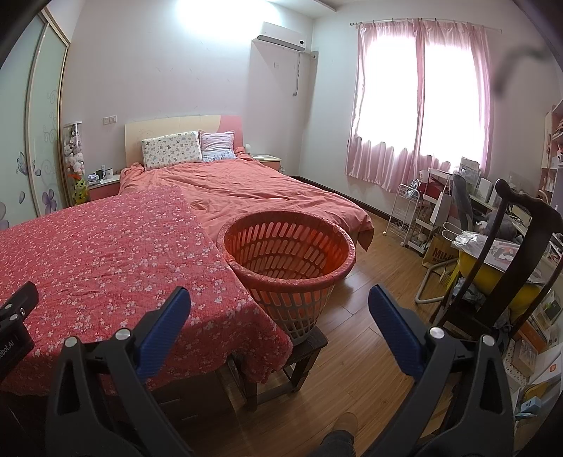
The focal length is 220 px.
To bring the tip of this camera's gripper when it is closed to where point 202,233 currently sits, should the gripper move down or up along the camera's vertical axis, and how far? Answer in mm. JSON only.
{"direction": "up", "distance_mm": 29}

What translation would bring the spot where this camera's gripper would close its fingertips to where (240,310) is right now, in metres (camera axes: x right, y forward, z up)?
(-0.050, 0.117, -0.061)

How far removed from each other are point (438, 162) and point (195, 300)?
231.9cm

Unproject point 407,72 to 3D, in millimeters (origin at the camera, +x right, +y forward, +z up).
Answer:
(1375, 1564, 1701)

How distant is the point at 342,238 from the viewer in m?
0.451

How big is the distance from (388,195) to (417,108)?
1.092m

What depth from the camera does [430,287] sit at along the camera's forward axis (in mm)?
1306

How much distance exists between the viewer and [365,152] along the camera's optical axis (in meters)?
2.368

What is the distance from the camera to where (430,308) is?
1.116m

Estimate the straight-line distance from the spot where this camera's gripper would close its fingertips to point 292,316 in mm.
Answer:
272

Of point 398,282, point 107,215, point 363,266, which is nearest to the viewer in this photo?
point 107,215

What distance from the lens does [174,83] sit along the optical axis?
6.070ft

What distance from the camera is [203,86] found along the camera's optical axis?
6.797ft

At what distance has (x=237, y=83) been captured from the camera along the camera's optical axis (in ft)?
7.510

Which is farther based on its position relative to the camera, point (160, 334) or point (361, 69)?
point (361, 69)

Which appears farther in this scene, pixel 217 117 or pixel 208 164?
pixel 217 117

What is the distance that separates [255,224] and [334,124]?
271.0 centimetres

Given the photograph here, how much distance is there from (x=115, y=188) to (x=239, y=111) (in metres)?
1.786

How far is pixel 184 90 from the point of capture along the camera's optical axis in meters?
1.964

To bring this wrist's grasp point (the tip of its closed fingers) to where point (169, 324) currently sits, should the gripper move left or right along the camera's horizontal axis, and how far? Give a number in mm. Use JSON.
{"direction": "left", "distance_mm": 50}

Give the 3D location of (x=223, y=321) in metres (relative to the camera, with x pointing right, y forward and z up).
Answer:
(-0.067, 0.236, -0.108)

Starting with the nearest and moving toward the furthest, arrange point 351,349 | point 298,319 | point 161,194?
point 298,319 → point 161,194 → point 351,349

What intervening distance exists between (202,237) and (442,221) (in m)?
1.756

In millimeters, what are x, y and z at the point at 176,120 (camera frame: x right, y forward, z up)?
(-1180, 2022, 1241)

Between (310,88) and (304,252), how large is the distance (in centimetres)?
320.0

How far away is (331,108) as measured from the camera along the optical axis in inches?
103.96

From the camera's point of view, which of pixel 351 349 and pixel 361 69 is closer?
pixel 351 349
